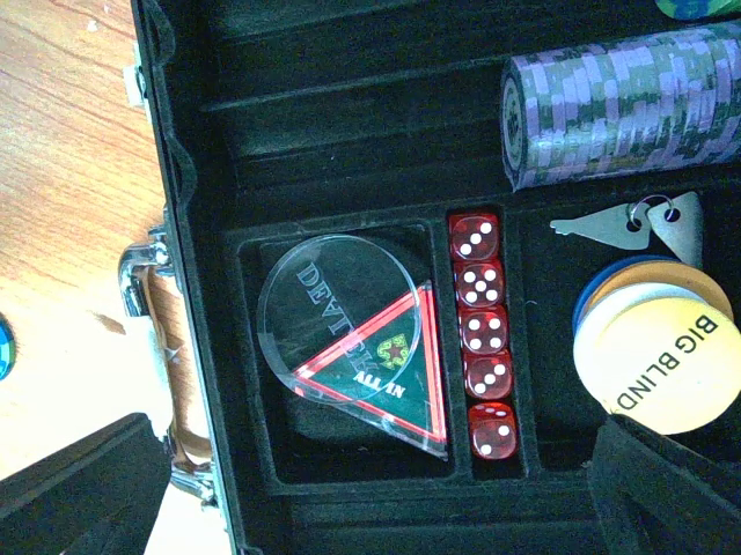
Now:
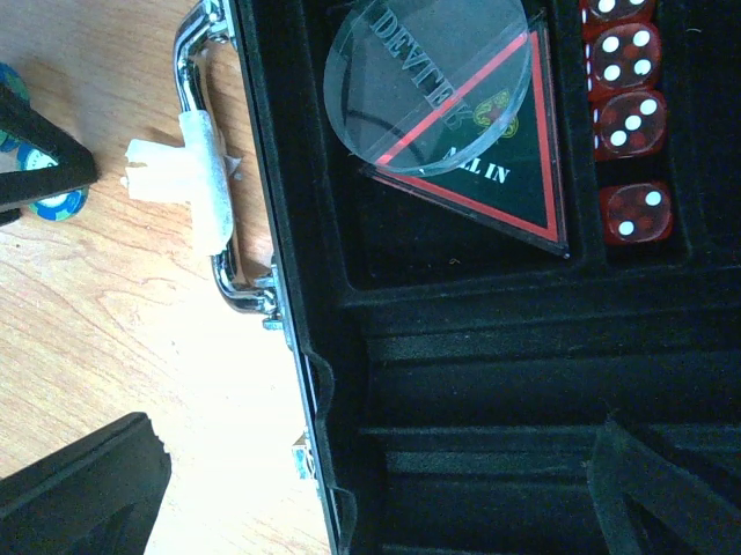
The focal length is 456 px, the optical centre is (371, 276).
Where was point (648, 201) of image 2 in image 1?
[500, 432]
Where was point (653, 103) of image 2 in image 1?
[503, 367]
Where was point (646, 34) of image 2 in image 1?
[498, 321]
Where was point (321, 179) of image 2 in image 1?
[254, 398]
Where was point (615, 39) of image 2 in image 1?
[477, 322]
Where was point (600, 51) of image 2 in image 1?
[467, 328]
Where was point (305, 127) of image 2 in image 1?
[241, 358]
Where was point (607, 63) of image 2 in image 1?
[472, 336]
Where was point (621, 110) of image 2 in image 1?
[482, 369]
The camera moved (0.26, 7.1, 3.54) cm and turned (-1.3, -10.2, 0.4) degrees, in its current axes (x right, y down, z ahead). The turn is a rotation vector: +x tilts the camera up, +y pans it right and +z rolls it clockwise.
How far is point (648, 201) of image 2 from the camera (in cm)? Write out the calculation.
In image 1: (500, 432)
Lens distortion: small
Corrected for the turn = (500, 432) rotated by (1.3, 10.2, -0.4) degrees = (593, 430)
Parallax in y = 430 - 201 = 229 px
Pixels from centre = 430 - 276 = 154 px
Depth = (focal length * move down - pixels from centre * move ahead) / parallax = (456 * 7.1 - 154 * 3.54) / 229 = (3237.6 - 545.16) / 229 = 2692.44 / 229 = 11.8 cm
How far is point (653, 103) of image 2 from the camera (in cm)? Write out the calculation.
In image 1: (503, 367)
Lens distortion: small
Corrected for the turn = (503, 367) rotated by (1.3, 10.2, -0.4) degrees = (597, 361)
Parallax in y = 361 - 103 = 258 px
Pixels from centre = 361 - 276 = 85 px
Depth = (focal length * move down - pixels from centre * move ahead) / parallax = (456 * 7.1 - 85 * 3.54) / 258 = (3237.6 - 300.9) / 258 = 2936.7 / 258 = 11.4 cm
